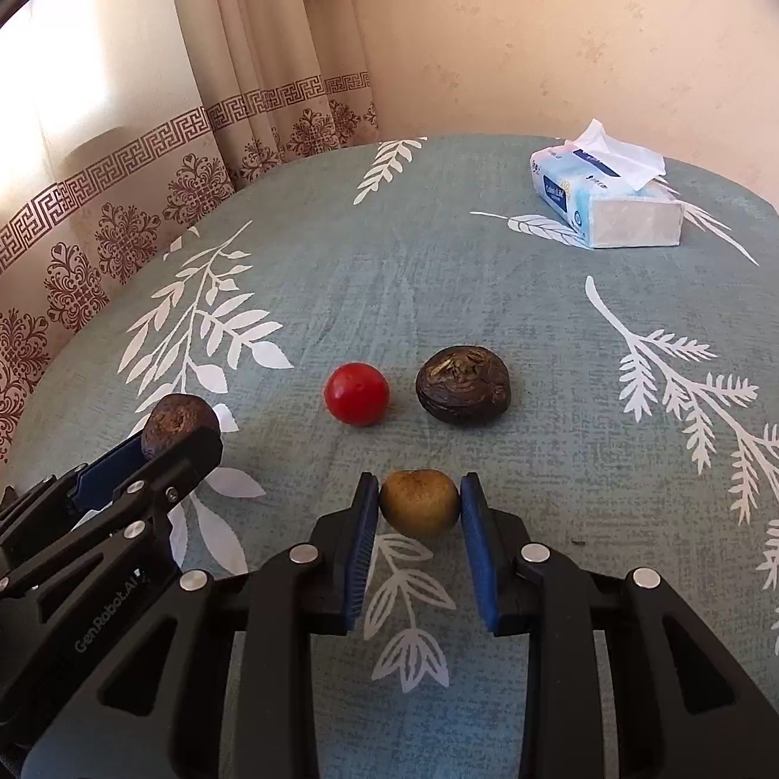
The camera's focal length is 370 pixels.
**Question:** i need the depth for the red tomato
Use inches. Roughly is fine. Answer in JSON.
**Answer:** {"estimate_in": 6}

**Question:** Could you tell me whether the dark fruit near [465, 382] would fit into a gap 0.7 inches wide? Answer in JSON.
**Answer:** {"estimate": false}

**Question:** i need the depth for the little brown-green fruit near [418, 501]
Use inches. Roughly is fine. Answer in JSON.
**Answer:** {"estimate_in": 4}

**Question:** I want to know how far the dark fruit near [465, 382] is from the camera. Use inches. Roughly is fine. Answer in JSON.
**Answer:** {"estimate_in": 6}

